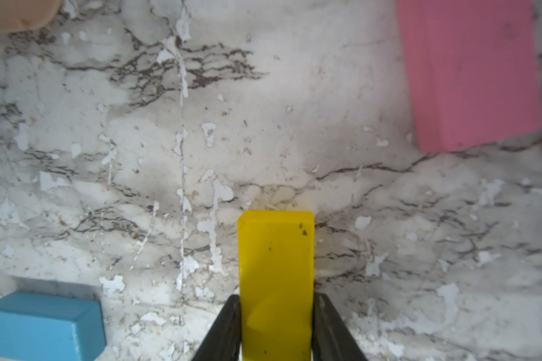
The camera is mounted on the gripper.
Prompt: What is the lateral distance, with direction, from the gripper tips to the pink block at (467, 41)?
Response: From here, 5.9 cm to the right.

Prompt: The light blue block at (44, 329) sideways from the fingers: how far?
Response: My estimate is 11.6 cm to the left.

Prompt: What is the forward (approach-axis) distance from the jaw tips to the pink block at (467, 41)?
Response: 1.4 cm in the pointing direction.

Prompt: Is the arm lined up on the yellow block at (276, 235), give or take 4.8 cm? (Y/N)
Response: Y.

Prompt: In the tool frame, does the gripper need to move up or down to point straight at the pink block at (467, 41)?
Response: It's up in the gripper's frame.

